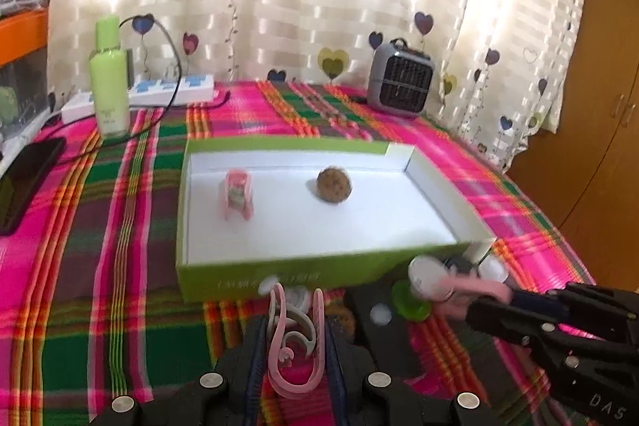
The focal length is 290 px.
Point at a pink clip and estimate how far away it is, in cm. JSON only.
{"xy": [236, 197], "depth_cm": 21.9}
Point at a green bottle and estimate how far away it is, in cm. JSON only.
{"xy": [108, 64], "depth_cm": 23.1}
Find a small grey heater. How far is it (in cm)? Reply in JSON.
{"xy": [400, 72], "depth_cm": 40.9}
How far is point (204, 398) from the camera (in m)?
0.071
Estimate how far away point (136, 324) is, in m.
0.153
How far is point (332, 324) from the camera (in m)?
0.110
